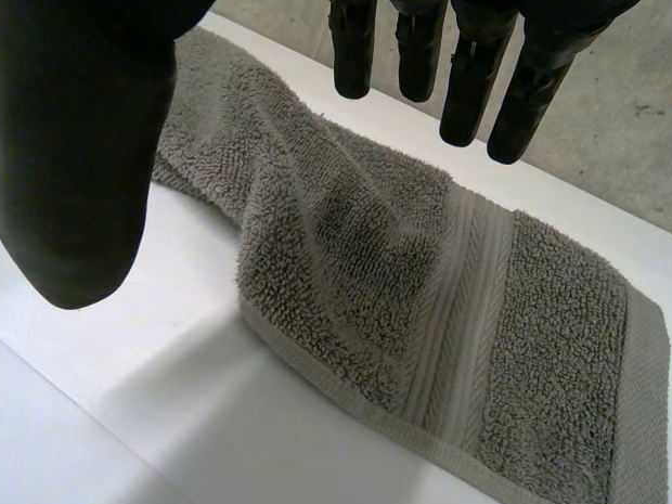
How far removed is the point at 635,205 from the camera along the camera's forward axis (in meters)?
0.52

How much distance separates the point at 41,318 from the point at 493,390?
176 millimetres

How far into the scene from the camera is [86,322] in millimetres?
154

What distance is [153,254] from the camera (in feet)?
0.61

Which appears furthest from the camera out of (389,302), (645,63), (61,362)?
(645,63)

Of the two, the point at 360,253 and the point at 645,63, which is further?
the point at 645,63

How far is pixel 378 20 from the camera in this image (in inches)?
22.18

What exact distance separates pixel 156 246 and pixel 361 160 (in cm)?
12.8

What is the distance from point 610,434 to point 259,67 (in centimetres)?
24.9

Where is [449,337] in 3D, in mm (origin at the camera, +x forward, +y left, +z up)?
(194, -51, -39)

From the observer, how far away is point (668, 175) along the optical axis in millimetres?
489

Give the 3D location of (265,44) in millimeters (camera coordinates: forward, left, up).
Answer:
(606, 102, 297)

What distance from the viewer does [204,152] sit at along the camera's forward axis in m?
0.21

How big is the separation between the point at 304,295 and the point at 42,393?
9.1 cm

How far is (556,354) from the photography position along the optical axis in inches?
7.31

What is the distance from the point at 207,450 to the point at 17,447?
0.05m

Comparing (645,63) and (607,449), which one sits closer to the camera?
(607,449)

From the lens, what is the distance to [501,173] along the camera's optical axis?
501 mm

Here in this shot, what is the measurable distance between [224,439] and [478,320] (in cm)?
12.3

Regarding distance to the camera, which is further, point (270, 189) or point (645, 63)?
point (645, 63)

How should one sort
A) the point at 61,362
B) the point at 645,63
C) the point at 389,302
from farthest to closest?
the point at 645,63, the point at 389,302, the point at 61,362

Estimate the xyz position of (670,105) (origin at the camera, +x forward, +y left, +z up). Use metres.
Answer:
(0.464, -0.367, 0.161)

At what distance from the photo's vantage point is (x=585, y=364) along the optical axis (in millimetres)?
181
